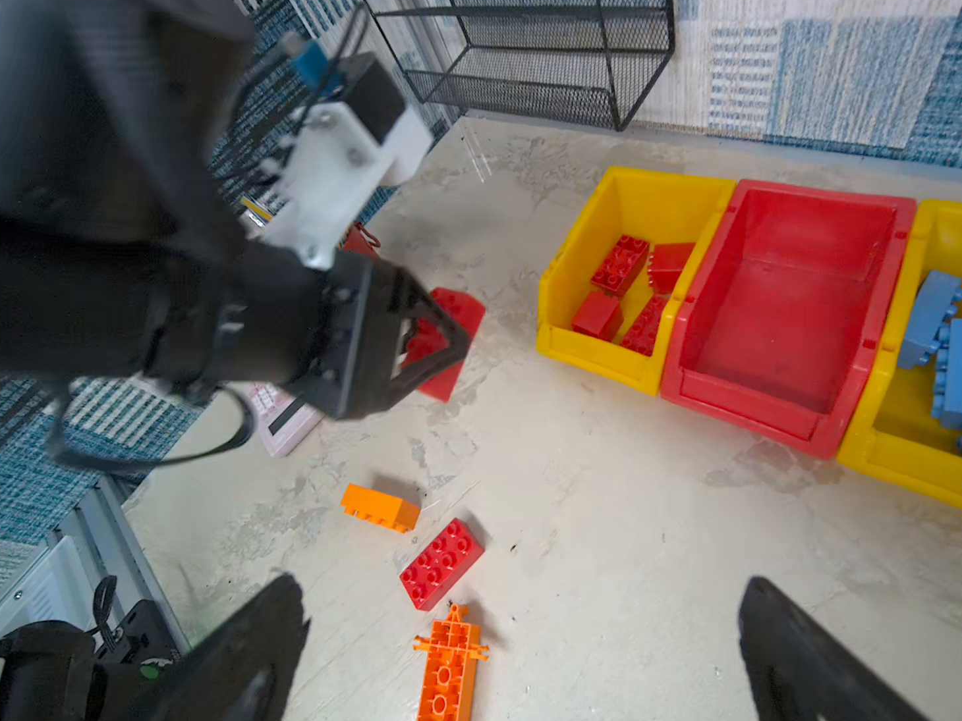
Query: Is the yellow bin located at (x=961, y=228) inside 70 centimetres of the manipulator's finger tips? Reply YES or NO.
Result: YES
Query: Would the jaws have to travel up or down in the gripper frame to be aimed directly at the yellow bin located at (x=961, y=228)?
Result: up
